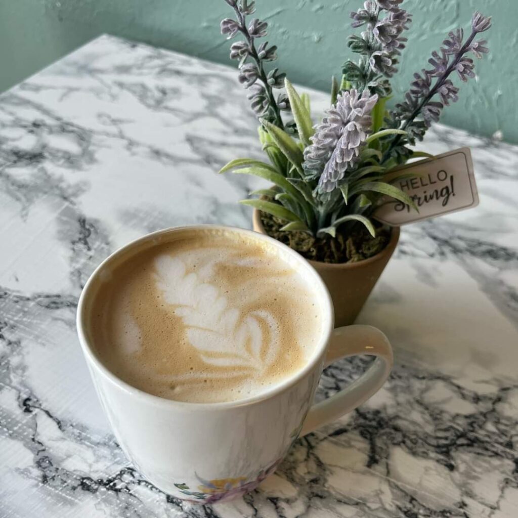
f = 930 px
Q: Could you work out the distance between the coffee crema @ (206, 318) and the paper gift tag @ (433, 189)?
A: 135 mm.
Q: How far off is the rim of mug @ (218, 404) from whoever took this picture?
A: 340 mm.
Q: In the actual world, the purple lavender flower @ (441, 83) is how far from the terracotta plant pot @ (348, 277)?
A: 98 mm.
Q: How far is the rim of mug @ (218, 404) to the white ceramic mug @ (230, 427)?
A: 12 mm.
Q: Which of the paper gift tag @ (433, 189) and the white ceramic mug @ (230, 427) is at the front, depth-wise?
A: The white ceramic mug.
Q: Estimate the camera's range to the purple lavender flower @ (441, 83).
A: 406 mm.
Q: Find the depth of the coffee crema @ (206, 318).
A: 383 mm.
